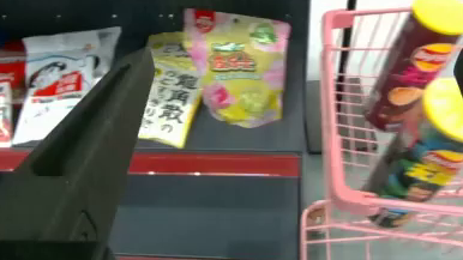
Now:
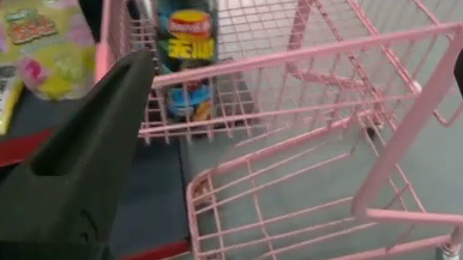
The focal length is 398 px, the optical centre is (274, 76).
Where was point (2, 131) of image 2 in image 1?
[181, 144]
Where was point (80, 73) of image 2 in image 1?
[261, 108]
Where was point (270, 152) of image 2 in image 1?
hidden
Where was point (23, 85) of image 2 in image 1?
[201, 100]
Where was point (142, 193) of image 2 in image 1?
[258, 204]
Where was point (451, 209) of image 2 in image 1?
out of view
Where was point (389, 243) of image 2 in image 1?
out of view
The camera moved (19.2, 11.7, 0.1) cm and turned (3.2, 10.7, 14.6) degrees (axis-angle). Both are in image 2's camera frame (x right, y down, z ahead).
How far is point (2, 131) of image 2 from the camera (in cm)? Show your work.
Same point in image 1: (181, 144)
Lens distortion: small
Corrected for the turn = (181, 144) rotated by (-3.2, -10.7, -14.6) degrees = (122, 205)
Parallax in x = 122 - 2 = 120 px
Pixels from centre = 122 - 274 = -152 px
Depth = (focal length × move right - pixels from centre × move ahead) / parallax = (398 × 19.2 - (-152) × 0.1) / 120 = (7641.6 - (-15.2)) / 120 = 7656.8 / 120 = 63.8 cm
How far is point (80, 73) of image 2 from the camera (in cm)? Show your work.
Same point in image 1: (261, 108)
Lens distortion: small
Corrected for the turn = (261, 108) rotated by (-3.2, -10.7, -14.6) degrees = (197, 143)
Parallax in x = 197 - 80 = 117 px
Pixels from centre = 197 - 274 = -77 px
Depth = (focal length × move right - pixels from centre × move ahead) / parallax = (398 × 19.2 - (-77) × 0.1) / 117 = (7641.6 - (-7.7)) / 117 = 7649.3 / 117 = 65.4 cm
